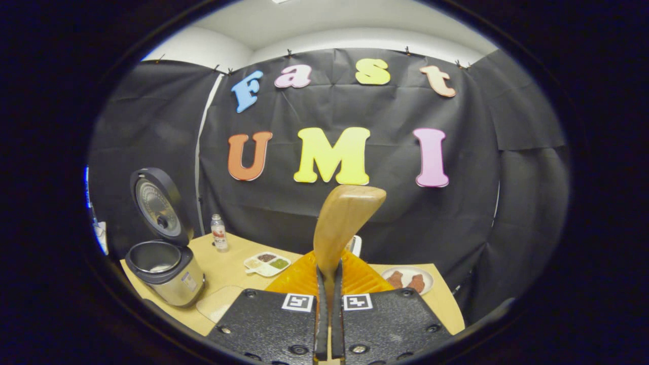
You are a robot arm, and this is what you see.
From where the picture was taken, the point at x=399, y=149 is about 0.665 m away.
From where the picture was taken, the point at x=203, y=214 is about 0.906 m away.
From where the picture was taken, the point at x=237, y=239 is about 0.761 m away.
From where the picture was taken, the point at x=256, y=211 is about 0.816 m away.
